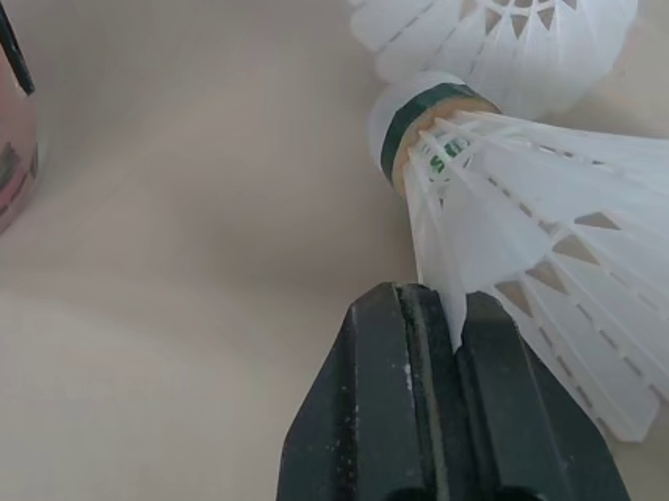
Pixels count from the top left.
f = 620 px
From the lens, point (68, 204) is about 15 cm away.
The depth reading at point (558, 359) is 10 cm.
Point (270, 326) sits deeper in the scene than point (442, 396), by 6 cm.
